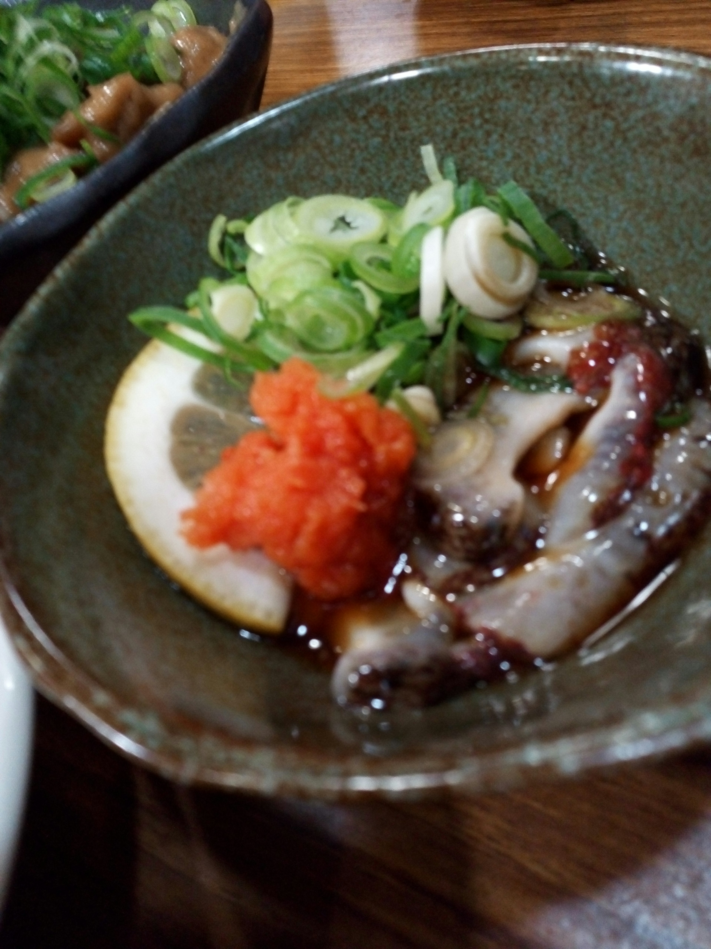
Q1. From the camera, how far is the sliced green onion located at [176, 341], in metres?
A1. 0.189 m

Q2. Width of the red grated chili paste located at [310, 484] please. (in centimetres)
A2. 3.2 cm

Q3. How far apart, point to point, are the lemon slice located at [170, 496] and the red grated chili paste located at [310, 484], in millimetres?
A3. 28 mm

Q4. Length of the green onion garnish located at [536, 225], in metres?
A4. 0.019 m

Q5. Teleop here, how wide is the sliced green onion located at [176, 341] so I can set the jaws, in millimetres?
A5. 6 mm

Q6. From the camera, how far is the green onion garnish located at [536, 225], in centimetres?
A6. 19.7 cm

